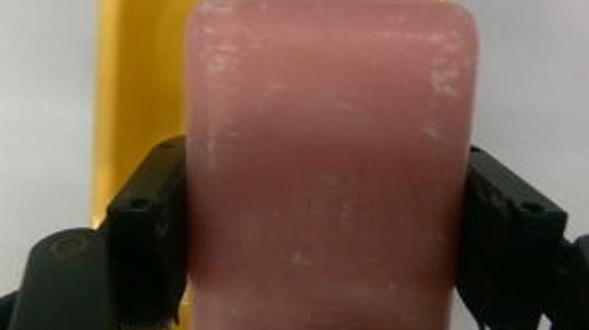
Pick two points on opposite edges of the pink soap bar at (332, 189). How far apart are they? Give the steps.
True span ≈ 4.5 cm
Opposite edges: (188, 189), (463, 189)
Apparent span = 463 - 188 = 275 px
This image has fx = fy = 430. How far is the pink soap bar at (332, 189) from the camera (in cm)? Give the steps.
Depth = focal length · true span / apparent span = 430 · 4.5 / 275 = 7.0 cm
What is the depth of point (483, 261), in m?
0.069
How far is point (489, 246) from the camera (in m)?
0.067
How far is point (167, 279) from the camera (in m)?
0.068
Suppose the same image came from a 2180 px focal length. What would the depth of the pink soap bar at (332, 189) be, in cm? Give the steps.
Depth = focal length · true span / apparent span = 2180 · 4.5 / 275 = 35.7 cm
